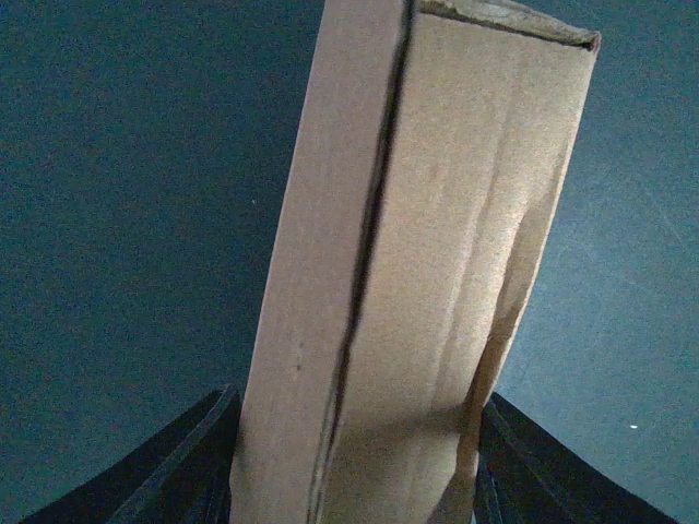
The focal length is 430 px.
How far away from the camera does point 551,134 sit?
8.0 centimetres

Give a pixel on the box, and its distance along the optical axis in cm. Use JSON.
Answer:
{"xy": [425, 273], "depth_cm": 7.7}

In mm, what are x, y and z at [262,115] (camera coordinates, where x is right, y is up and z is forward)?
(-34, 58, 166)

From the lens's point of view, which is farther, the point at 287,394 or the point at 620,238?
the point at 620,238

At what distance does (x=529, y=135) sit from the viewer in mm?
79

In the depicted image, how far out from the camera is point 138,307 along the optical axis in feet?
0.554

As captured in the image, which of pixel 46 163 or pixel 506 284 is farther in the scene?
pixel 46 163

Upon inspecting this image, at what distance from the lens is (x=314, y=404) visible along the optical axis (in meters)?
0.075

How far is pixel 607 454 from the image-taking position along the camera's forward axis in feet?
0.603

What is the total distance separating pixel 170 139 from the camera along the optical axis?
165mm

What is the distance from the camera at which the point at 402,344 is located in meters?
0.077

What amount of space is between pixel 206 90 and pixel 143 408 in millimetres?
129

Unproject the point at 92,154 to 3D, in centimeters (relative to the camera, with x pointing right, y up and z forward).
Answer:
(-10.0, 4.3, 16.4)

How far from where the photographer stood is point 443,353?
0.265 feet

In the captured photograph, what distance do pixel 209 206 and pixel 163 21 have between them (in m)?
0.072

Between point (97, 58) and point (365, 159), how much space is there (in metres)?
0.147

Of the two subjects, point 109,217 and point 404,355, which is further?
point 109,217

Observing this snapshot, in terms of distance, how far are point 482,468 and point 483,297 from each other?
3.4 cm
